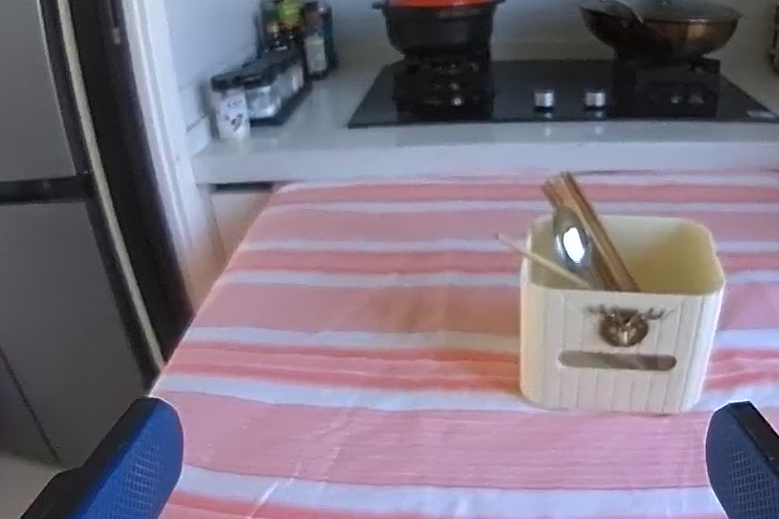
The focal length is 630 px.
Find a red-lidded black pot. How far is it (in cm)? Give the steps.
Pixel: (443, 19)
Opposite edges: (384, 16), (493, 16)
Span in the image = 493 − 384 = 109 px
Physical span ≈ 20.0 cm
Depth = focal length × physical span / span in the image = 630 × 20.0 / 109 = 115.6 cm
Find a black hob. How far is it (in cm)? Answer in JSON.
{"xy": [448, 87], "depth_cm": 113.1}
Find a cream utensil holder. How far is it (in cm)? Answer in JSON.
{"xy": [589, 349], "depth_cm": 47.8}
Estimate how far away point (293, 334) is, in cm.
62.5
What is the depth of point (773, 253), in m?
0.702
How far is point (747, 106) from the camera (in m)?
1.040
